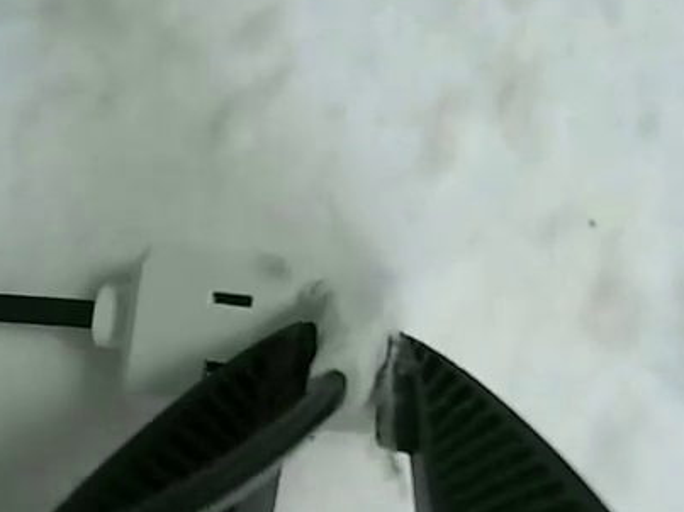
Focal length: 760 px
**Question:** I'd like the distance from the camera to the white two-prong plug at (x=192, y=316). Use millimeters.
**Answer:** Around 143 mm.

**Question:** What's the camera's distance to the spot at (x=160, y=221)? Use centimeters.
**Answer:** Around 15.5 cm.

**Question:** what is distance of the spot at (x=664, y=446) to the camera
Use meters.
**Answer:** Around 0.147 m.

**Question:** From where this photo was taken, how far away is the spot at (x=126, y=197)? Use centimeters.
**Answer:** Around 15.6 cm.

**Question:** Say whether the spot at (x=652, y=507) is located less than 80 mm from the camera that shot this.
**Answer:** Nope.

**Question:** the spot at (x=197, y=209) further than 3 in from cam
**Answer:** Yep.

